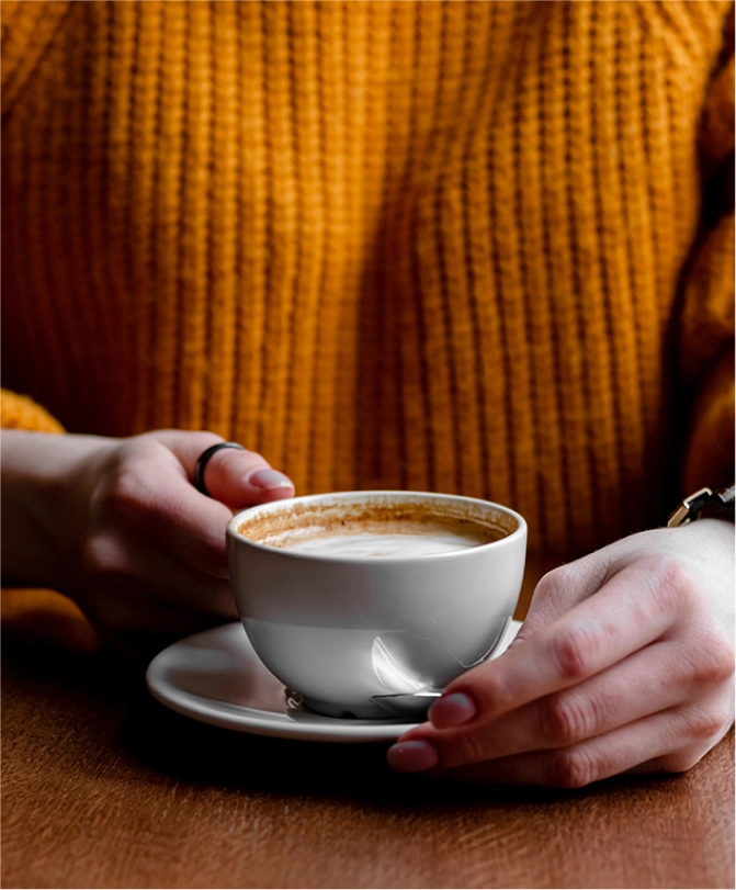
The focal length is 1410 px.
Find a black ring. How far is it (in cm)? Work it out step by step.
Location: (205, 461)
Edges: (194, 486), (224, 442)
Span in pixels = √((224 − 194)² + (486 − 442)²) = 53 px
Real span ≈ 2.1 cm
Distance from the camera = focal length × real span ÷ span in pixels = 1410 × 2.1 ÷ 53 = 55.9 cm
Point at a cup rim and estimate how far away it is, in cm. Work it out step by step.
Location: (376, 559)
Edges: (227, 528), (525, 526)
Span in pixels = √((525 − 227)² + (528 − 526)²) = 298 px
Real span ≈ 9.7 cm
Distance from the camera = focal length × real span ÷ span in pixels = 1410 × 9.7 ÷ 298 = 45.9 cm
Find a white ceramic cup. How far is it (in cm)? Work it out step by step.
Location: (374, 601)
Edges: (240, 615), (519, 588)
Span in pixels = √((519 − 240)² + (615 − 588)²) = 280 px
Real span ≈ 8.8 cm
Distance from the camera = focal length × real span ÷ span in pixels = 1410 × 8.8 ÷ 280 = 44.3 cm
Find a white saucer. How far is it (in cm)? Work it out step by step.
Location: (251, 690)
Edges: (146, 674), (416, 723)
Span in pixels = √((416 − 146)² + (723 − 674)²) = 274 px
Real span ≈ 9.2 cm
Distance from the camera = focal length × real span ÷ span in pixels = 1410 × 9.2 ÷ 274 = 47.3 cm
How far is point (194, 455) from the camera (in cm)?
56.6
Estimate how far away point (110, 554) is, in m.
0.545
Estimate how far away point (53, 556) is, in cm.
60.5
